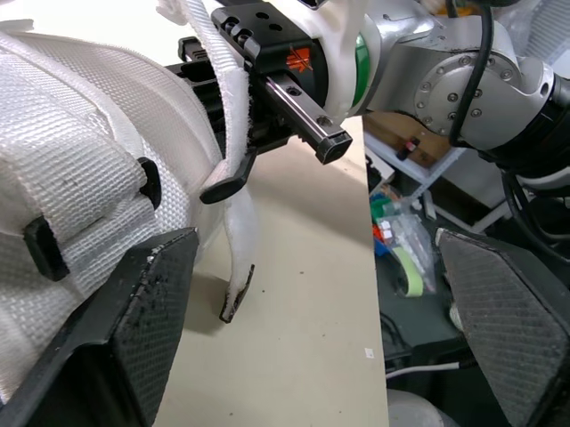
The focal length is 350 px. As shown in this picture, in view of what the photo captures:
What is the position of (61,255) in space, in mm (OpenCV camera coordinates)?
(-44, 8, 69)

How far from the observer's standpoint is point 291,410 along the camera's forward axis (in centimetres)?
15.3

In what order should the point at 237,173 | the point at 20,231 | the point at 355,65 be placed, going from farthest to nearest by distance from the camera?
the point at 355,65 > the point at 237,173 > the point at 20,231

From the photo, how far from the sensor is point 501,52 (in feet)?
0.560

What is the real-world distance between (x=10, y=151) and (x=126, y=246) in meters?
0.031

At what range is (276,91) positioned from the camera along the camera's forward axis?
12.9 centimetres

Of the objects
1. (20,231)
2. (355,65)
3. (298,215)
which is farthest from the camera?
(298,215)

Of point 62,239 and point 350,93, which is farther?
point 350,93

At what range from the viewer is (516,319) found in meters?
0.067

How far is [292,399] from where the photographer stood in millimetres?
157

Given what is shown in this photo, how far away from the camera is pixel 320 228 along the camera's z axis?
249mm

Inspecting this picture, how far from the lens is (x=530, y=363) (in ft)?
0.208

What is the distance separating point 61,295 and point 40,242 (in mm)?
15

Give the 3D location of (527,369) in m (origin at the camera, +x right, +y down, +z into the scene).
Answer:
(0.045, 0.029, 0.064)

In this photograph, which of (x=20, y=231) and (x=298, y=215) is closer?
(x=20, y=231)

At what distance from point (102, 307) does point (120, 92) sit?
0.069 meters

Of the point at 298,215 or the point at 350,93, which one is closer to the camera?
the point at 350,93

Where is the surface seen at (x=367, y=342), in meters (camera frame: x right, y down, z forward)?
(0.048, 0.075, 0.204)

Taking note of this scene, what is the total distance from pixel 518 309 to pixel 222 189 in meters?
0.087

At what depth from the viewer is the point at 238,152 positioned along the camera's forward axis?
4.72 inches

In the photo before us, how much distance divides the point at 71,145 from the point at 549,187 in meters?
0.266

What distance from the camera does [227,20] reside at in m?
0.132

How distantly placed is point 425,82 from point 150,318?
7.00 inches
